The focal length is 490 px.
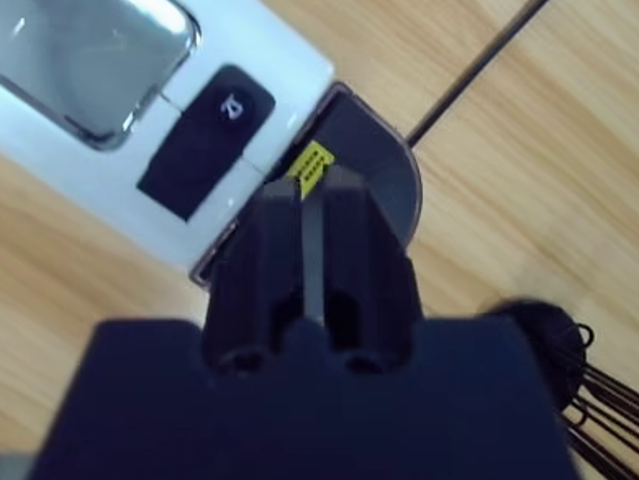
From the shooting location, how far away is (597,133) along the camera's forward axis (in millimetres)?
406

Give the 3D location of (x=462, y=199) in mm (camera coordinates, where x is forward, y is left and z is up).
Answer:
(396, -116, 33)

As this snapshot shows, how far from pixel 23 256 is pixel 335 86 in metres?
0.276

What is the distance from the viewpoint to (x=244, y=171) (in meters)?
0.148

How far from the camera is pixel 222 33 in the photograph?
0.144m

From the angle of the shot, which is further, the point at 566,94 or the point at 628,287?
the point at 628,287

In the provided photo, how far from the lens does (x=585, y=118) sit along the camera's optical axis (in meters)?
0.402

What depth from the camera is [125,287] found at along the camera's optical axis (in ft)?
1.190

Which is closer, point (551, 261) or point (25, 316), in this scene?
point (25, 316)

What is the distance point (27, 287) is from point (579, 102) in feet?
1.488

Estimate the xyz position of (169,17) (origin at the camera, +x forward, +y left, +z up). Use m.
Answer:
(0.139, 0.045, 0.066)

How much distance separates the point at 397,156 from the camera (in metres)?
0.209

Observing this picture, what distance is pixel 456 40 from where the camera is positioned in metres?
0.373

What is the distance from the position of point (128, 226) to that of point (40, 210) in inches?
9.25

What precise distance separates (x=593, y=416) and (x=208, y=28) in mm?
461

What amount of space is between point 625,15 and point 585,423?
34.9cm

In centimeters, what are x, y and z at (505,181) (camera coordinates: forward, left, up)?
(39.9, -15.1, 4.8)

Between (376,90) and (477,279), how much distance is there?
17.5 cm

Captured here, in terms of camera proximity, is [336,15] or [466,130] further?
[466,130]

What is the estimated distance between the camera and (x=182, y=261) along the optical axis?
16.2 cm

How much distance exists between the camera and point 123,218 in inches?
6.07

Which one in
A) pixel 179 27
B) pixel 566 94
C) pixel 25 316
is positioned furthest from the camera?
pixel 566 94

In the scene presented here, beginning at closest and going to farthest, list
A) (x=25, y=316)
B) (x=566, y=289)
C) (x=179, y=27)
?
(x=179, y=27), (x=25, y=316), (x=566, y=289)
